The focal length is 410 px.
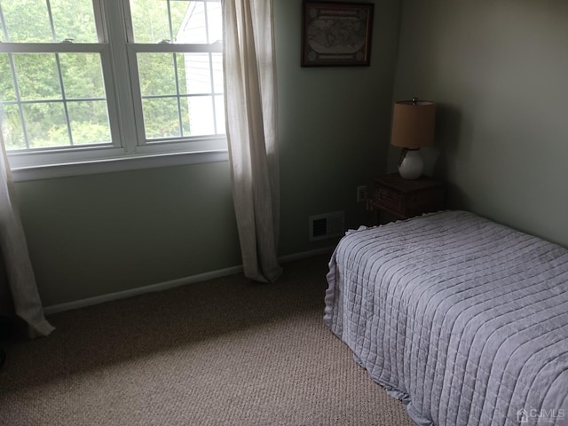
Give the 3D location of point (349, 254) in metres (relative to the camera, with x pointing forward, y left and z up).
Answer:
(1.98, -0.32, -0.20)

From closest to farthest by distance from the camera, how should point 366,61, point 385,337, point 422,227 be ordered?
point 385,337
point 422,227
point 366,61

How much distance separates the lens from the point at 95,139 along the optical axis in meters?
2.28

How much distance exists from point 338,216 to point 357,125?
662 mm

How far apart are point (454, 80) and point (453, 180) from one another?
59 centimetres

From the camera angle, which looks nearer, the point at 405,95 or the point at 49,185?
the point at 49,185

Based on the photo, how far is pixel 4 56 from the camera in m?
2.00

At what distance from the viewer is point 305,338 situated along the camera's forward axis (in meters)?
2.15

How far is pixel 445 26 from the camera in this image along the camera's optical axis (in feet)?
7.85

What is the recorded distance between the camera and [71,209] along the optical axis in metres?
2.26

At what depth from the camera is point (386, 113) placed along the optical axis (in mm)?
2924

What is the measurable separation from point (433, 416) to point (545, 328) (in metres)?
0.53

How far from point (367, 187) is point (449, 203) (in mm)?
644

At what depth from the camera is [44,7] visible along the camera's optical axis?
2010mm

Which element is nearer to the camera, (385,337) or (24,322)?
(385,337)

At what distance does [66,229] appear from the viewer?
228 cm

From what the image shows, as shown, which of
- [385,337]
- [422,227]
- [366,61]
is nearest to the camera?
[385,337]

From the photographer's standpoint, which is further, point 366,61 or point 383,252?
point 366,61

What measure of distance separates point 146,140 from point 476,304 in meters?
1.89

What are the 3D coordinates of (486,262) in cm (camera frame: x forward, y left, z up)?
(179, -88, -21)

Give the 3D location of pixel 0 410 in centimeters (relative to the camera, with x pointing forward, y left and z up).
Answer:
(173, 120, -83)

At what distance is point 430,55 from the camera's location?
2.53 metres

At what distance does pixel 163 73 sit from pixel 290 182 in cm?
104
